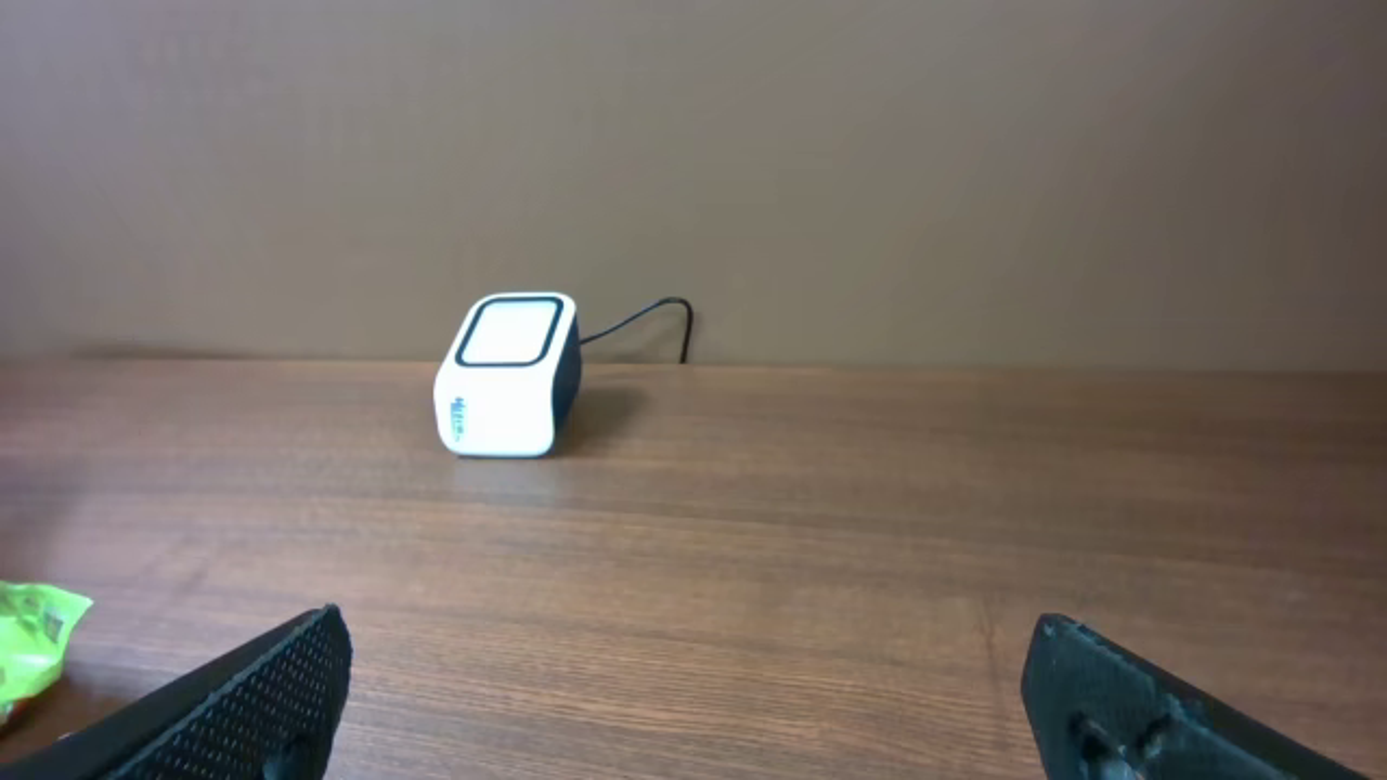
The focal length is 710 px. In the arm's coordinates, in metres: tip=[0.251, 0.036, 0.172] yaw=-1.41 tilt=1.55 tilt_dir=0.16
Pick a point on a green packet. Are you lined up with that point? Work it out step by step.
Green packet: pixel (40, 609)
Spot straight below the gripper: below the image
Offset right in the image ≈ -0.304 m
Offset up in the image ≈ 0.170 m
Image right, in the arm's axes = (cos(yaw), sin(yaw)) = (cos(-1.41), sin(-1.41)) = (0.160, -0.987)
Image up, in the arm's axes = (-sin(yaw), cos(yaw)) = (0.987, 0.160)
Move = offset right * image right + offset up * image up = -0.304 * (0.160, -0.987) + 0.170 * (0.987, 0.160) = (0.119, 0.327) m
Goal = tip + move = (0.251, 0.036) + (0.119, 0.327) = (0.370, 0.363) m
Distance to move = sqrt(0.119^2 + 0.327^2) = 0.348 m
Lined up (within 0.02 m)? 0.348 >= 0.02, so no
